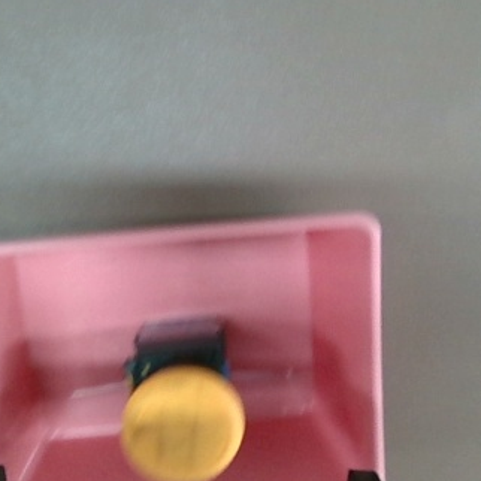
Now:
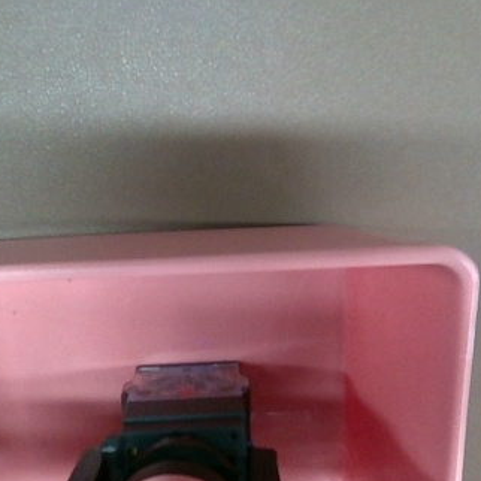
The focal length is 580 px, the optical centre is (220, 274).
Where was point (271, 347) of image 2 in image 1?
[255, 305]
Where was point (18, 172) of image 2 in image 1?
[74, 186]
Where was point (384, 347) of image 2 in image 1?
[333, 295]
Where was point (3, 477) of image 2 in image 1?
[62, 411]
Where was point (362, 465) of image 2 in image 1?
[323, 386]
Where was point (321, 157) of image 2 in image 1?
[285, 169]
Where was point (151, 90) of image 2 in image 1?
[166, 126]
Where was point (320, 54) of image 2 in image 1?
[281, 99]
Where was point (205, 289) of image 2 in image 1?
[207, 264]
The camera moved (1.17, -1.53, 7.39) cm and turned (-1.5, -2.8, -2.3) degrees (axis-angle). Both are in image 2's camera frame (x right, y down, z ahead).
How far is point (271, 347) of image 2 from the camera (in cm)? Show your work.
In image 1: (255, 305)
Lens distortion: small
Without the rotation = (255, 305) rotated by (1.5, 2.8, 2.3) degrees = (283, 292)
Disparity in y = 292 - 347 = -55 px
Pixels from centre = 292 - 274 = 18 px
Depth = (focal length · move down - pixels from centre · move ahead) / disparity = (580 · (-1.53) - 18 · 7.39) / (-55) = (-887.4 - 133.02) / (-55) = -1020.42 / (-55) = 18.6 cm
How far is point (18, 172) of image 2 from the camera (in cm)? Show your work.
In image 1: (74, 186)
Lens distortion: small
Without the rotation = (74, 186) rotated by (1.5, 2.8, 2.3) degrees = (107, 166)
Disparity in x = 107 - 18 = 89 px
Pixels from centre = 107 - 220 = -113 px
Depth = (focal length · move right - pixels from centre · move ahead) / disparity = (580 · 1.17 - (-113) · 7.39) / 89 = (678.6 - (-835.07)) / 89 = 1513.67 / 89 = 17.0 cm
